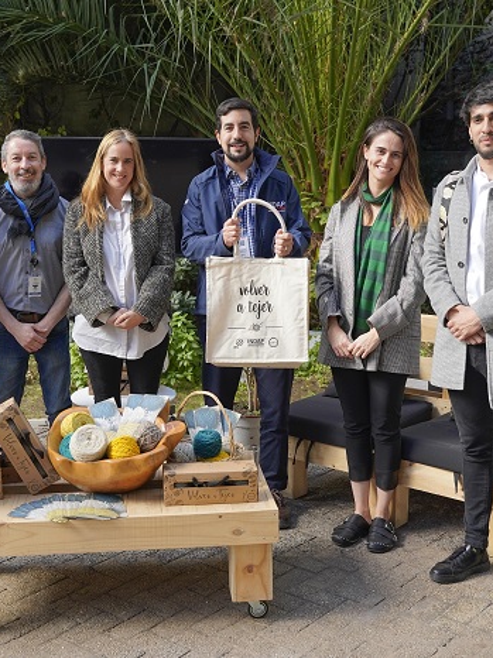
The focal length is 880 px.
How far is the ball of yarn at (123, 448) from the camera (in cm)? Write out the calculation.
Edge pixels: (107, 449), (140, 449)
Actual span ≈ 11.7 cm
Apparent span = 140 − 107 = 33 px
Distance from the camera = focal length × actual span / apparent span = 880 × 11.7 / 33 = 312.0 cm
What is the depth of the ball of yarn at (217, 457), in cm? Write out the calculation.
Edge pixels: (200, 461), (227, 452)
Actual span ≈ 10.7 cm
Apparent span = √((227 − 200)² + (461 − 452)²) = 28 px
Distance from the camera = focal length × actual span / apparent span = 880 × 10.7 / 28 = 336.3 cm
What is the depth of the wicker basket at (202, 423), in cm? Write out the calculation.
Edge pixels: (204, 390), (204, 460)
Actual span ≈ 26.5 cm
Apparent span = 460 − 390 = 70 px
Distance from the camera = focal length × actual span / apparent span = 880 × 26.5 / 70 = 333.1 cm
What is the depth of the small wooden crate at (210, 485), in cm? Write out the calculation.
Edge pixels: (162, 484), (259, 480)
Actual span ≈ 34.4 cm
Apparent span = √((259 − 162)² + (484 − 480)²) = 97 px
Distance from the camera = focal length × actual span / apparent span = 880 × 34.4 / 97 = 312.1 cm
